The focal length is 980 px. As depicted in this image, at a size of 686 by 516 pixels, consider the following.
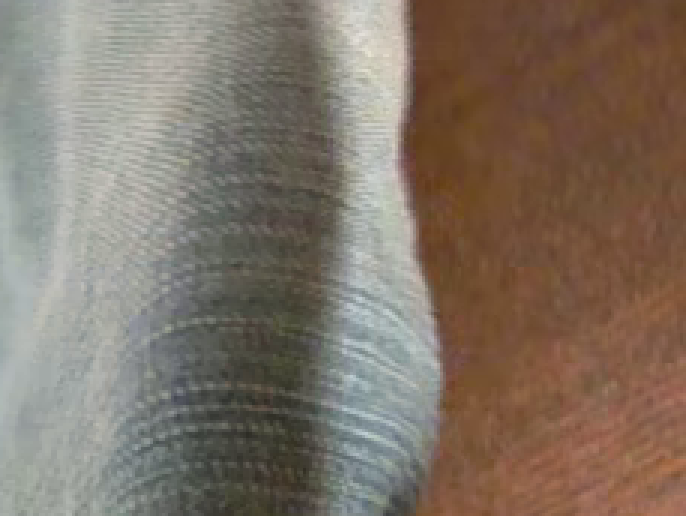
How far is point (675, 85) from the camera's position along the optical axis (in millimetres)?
215

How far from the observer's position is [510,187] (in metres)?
0.217

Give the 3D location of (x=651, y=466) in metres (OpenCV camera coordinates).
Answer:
(0.056, 0.040, 0.199)

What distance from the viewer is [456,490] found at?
0.671 feet

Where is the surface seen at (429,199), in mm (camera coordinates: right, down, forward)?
(17, -12, 220)

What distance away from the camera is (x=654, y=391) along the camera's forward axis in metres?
0.202

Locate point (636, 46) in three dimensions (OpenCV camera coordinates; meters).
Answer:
(0.057, -0.042, 0.219)

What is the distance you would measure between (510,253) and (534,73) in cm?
3.9

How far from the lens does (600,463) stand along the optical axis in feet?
0.658

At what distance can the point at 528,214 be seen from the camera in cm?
21.5

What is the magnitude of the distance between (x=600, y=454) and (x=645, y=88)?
7.4 centimetres

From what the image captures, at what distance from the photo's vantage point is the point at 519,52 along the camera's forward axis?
224mm

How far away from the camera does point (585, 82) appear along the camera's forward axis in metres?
0.219

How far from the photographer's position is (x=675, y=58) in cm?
21.7
